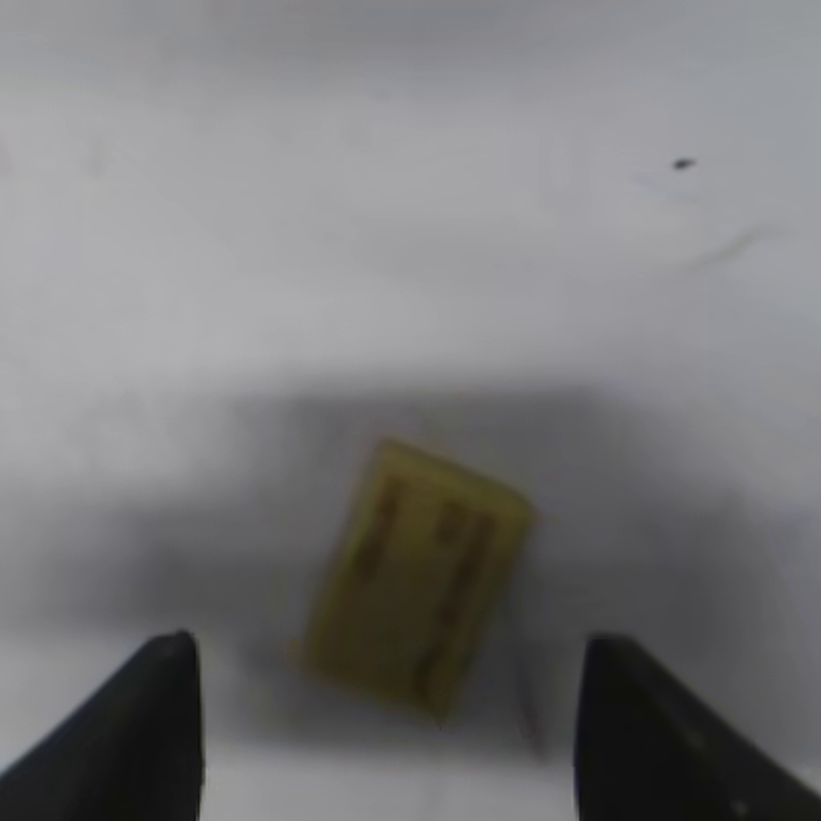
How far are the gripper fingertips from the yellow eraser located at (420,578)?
24 millimeters

